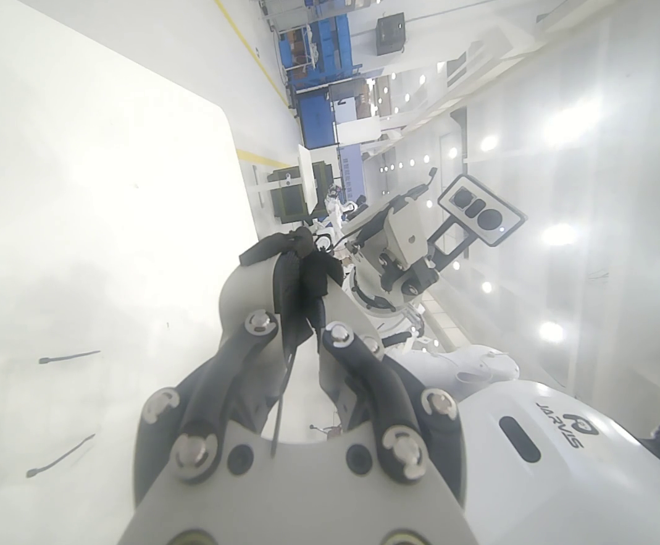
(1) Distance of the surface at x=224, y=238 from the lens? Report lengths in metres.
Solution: 0.624 m
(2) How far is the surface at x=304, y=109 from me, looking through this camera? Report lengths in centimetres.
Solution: 583.5 cm
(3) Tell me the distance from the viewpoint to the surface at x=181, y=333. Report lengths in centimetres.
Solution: 43.2 cm
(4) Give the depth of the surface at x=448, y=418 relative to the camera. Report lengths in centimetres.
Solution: 7.3 cm
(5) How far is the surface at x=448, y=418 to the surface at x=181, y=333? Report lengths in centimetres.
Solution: 45.5 cm
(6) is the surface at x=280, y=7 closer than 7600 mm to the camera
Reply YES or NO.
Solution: YES
